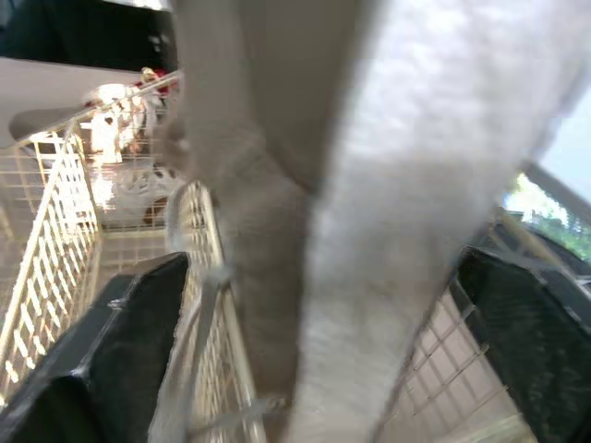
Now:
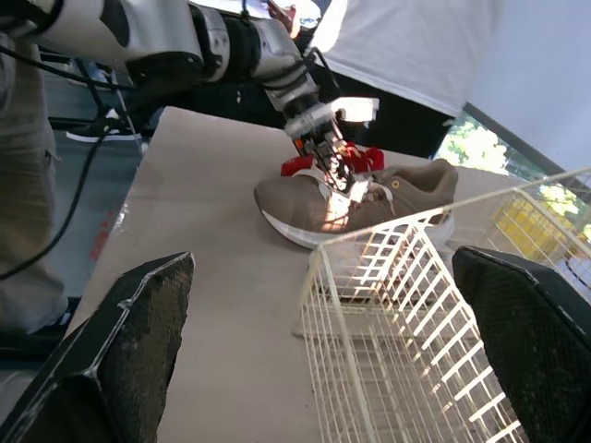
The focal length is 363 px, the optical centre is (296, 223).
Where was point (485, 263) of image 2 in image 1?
on the gripper
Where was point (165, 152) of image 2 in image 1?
out of view
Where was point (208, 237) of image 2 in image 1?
out of view
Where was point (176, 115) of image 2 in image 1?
out of view
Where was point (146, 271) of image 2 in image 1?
on the gripper
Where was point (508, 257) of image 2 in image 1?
on the gripper
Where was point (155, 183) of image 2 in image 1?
out of view
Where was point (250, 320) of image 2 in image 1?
out of view
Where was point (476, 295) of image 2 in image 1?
on the gripper
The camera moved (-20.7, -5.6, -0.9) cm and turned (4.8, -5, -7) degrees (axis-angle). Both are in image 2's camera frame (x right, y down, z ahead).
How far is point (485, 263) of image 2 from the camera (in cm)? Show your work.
Match in image 1: it moves with the camera, so can't triangulate
Depth ≈ 8.7 cm
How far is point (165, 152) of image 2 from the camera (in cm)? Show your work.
Match in image 1: out of view, so can't triangulate
Depth ≈ 50.8 cm
